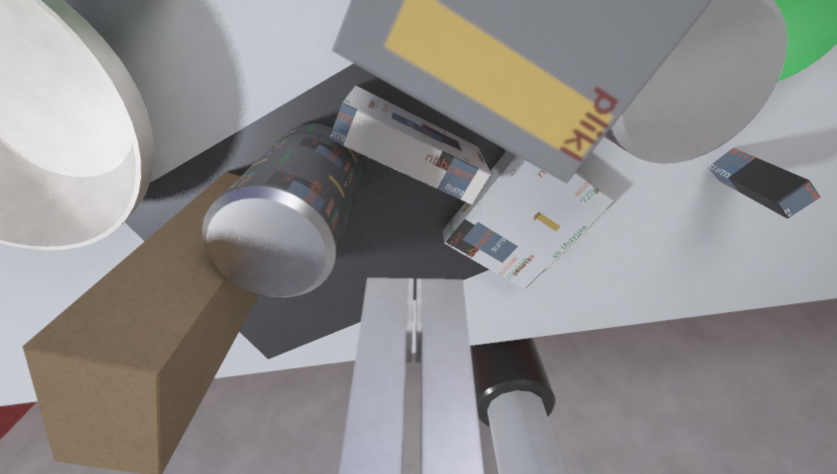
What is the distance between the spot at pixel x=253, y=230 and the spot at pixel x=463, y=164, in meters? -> 0.13 m.
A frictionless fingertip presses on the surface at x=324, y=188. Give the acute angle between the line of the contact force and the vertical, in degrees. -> 90°.
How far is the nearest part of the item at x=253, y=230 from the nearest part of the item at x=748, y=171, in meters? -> 0.27 m.
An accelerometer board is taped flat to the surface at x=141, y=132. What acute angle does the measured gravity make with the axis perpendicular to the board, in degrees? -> 84°.
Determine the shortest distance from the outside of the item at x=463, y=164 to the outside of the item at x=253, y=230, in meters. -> 0.01 m.
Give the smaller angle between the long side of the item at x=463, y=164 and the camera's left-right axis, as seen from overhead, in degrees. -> 26°.
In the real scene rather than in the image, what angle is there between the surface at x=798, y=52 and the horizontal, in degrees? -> 54°.
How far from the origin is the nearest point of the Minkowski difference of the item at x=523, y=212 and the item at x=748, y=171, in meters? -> 0.08 m.
